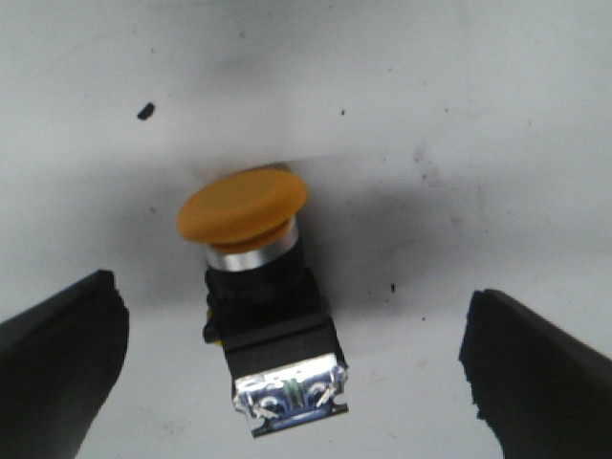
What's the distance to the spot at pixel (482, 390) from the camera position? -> 9.4 centimetres.
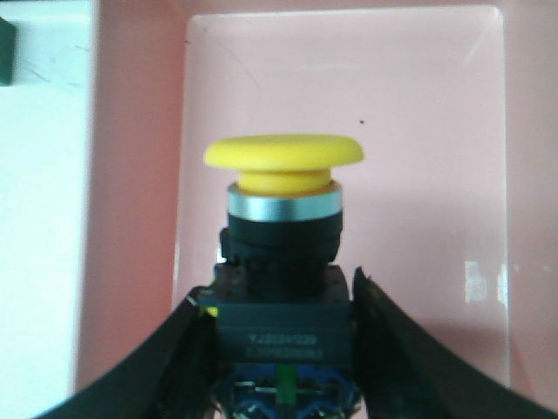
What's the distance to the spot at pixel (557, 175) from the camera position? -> 22.0 centimetres.
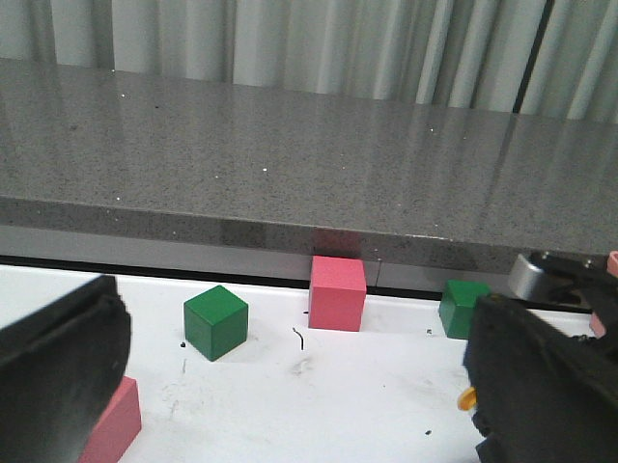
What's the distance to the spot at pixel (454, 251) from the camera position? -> 56.9 centimetres.
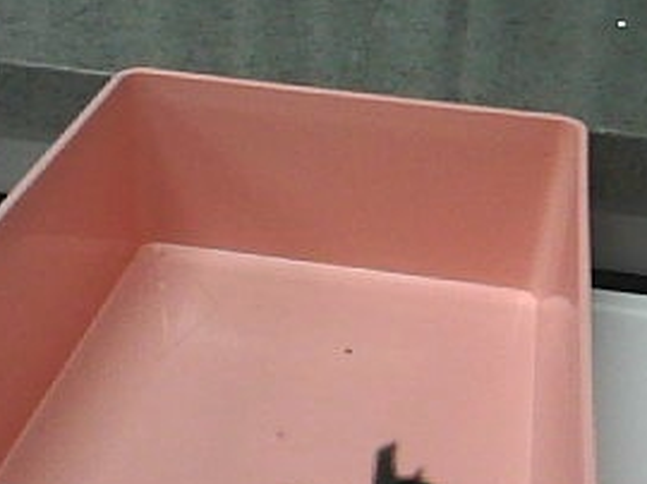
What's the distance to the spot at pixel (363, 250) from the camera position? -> 62.9 centimetres.
